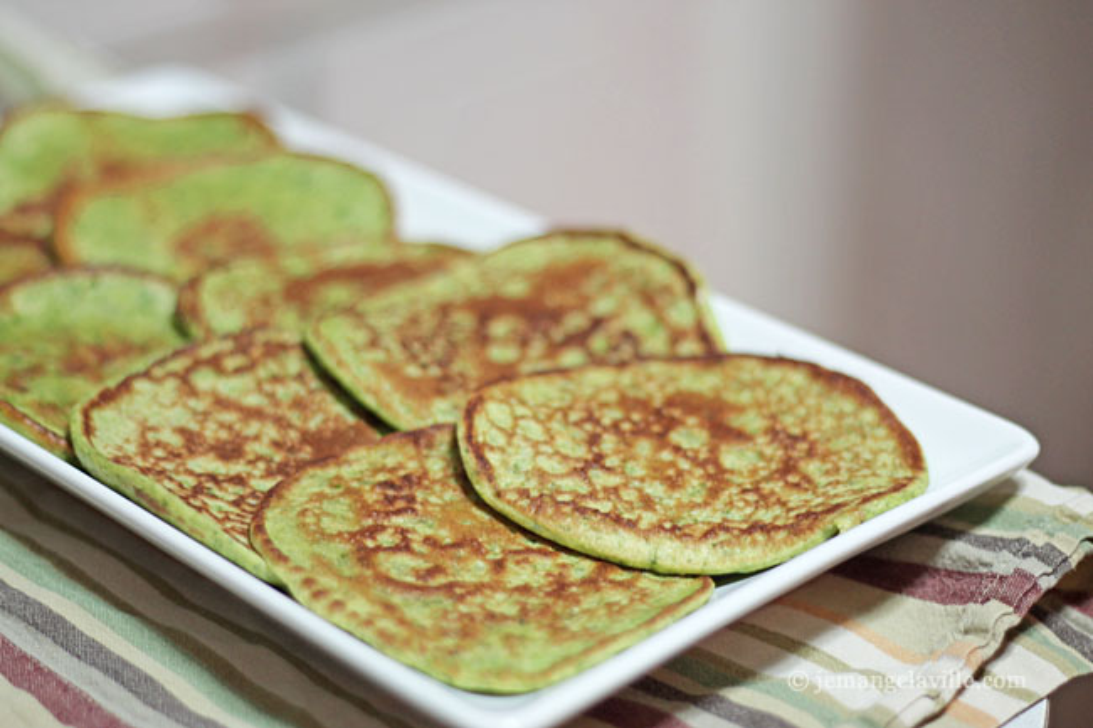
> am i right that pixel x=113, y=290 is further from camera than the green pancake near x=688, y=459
Yes
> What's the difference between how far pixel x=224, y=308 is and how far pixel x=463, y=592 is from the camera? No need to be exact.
11 cm
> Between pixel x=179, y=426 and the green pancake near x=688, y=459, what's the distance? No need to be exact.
11 cm
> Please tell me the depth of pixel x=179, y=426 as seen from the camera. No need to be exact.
43 cm
